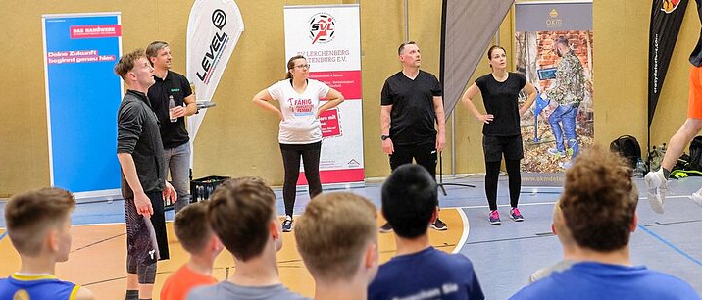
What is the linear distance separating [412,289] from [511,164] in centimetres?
657

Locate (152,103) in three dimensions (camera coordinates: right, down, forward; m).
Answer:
(-1.57, -0.37, 8.25)

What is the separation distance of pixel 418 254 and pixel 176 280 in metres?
1.00

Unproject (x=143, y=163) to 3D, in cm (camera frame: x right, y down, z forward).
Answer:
(-133, 8, 675)

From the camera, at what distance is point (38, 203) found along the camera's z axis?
352 centimetres

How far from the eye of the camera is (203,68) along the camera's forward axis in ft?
37.8

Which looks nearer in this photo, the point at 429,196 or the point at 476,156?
the point at 429,196

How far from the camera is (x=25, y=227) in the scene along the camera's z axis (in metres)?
3.51

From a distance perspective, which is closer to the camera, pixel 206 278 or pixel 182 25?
pixel 206 278

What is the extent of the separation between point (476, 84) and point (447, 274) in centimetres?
648

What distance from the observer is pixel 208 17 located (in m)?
11.5

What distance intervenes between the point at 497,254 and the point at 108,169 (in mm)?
4794

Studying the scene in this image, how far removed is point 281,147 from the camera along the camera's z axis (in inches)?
365

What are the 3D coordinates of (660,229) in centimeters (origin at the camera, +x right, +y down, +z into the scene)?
(279, 72, 921)

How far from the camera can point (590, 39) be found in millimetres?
11467

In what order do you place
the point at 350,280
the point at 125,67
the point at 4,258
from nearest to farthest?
1. the point at 350,280
2. the point at 125,67
3. the point at 4,258

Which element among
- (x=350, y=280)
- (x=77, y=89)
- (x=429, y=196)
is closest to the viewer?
(x=350, y=280)

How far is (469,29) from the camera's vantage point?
1042cm

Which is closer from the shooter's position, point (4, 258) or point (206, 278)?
point (206, 278)

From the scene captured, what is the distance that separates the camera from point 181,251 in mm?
9290

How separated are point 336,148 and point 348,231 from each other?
882 centimetres

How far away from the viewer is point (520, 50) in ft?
37.4

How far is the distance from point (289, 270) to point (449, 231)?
1.79 m
